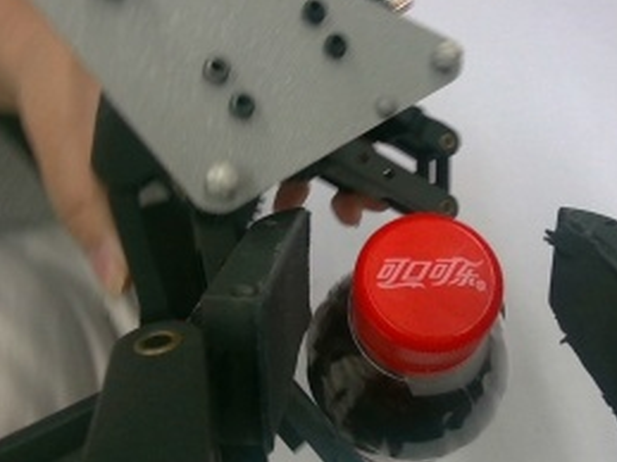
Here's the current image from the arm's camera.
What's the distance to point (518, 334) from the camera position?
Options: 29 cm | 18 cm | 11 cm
29 cm
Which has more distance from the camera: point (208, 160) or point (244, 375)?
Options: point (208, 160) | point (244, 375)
point (208, 160)
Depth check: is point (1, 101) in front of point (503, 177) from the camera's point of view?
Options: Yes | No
Yes
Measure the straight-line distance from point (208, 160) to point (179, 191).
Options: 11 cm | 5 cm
5 cm
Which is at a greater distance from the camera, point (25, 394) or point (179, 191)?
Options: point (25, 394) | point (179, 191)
point (25, 394)
